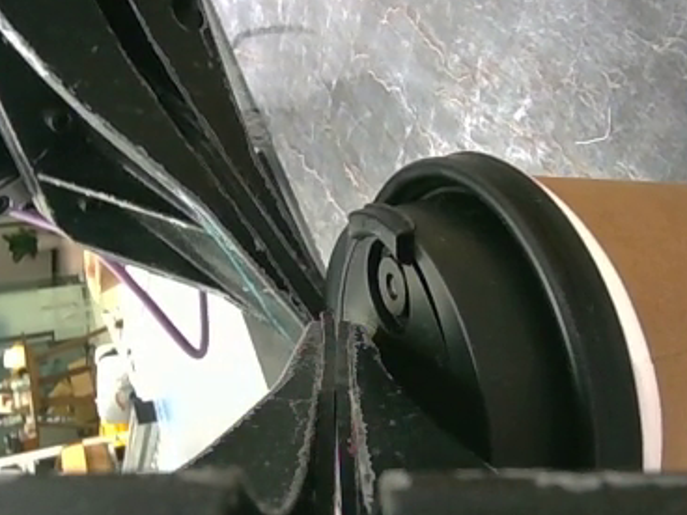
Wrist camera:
Q: Check which of point <137, 247> and point <555, 124> is farther from the camera.
A: point <555, 124>
Q: What is the depth value of point <0, 49> in cm? Roughly is fine.
A: approximately 15 centimetres
Q: Need the closer of point <32, 389> and point <658, 73> to the camera.
A: point <658, 73>
Q: Camera-to-point <144, 385> range in cm? Roughly is fine.
A: approximately 94 centimetres
Q: From this vantage point, how far off is point <286, 459> in cm? Roughly is fine.
A: approximately 8 centimetres
Q: What's the straight distance from point <137, 247> over to point <555, 124> in cm? Roughly is fine.
A: approximately 14 centimetres
